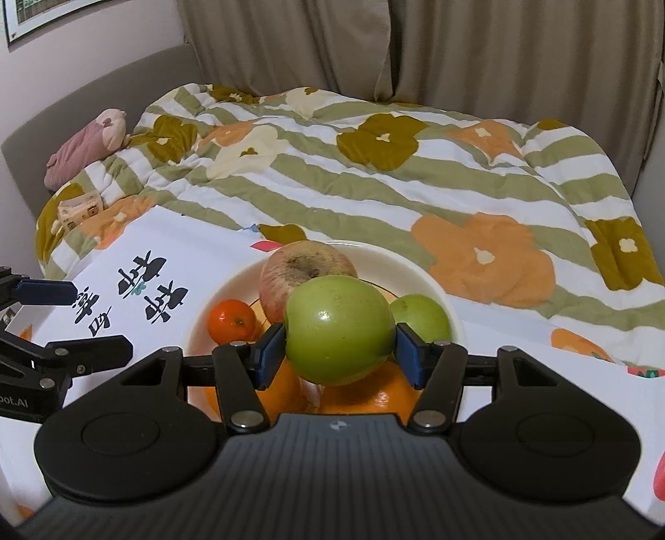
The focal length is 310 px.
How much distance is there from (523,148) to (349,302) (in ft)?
3.19

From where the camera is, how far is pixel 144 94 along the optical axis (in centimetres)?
107.0

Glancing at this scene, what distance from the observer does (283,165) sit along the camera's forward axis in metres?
0.79

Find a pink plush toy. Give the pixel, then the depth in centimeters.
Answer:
[83, 146], 79.3 centimeters

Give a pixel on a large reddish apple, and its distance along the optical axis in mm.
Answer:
[291,266], 204 mm

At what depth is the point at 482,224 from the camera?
0.57m

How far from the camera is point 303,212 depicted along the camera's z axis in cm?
68.7

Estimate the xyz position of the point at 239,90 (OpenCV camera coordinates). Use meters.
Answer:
(-0.509, -0.875, 1.403)

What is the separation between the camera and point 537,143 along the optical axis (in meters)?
0.77

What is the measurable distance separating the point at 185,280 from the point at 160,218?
15.5 cm

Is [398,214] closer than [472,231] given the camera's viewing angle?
No

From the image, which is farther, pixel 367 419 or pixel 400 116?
pixel 400 116

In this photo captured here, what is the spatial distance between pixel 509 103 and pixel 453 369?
1205mm

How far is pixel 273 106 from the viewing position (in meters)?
1.25

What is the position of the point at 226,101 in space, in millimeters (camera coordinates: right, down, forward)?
(-509, -725, 1248)

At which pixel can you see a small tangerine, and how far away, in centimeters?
[231,321], 21.5 centimeters

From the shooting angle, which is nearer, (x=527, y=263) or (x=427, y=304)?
(x=427, y=304)

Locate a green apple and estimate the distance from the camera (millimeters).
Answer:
(340, 335), 119 millimeters

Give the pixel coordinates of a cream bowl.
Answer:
(441, 297)

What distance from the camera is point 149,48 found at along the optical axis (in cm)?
109.5

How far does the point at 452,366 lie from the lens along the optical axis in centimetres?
8.1

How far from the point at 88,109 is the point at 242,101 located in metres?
0.75

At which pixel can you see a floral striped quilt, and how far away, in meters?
(416, 175), 0.691 meters
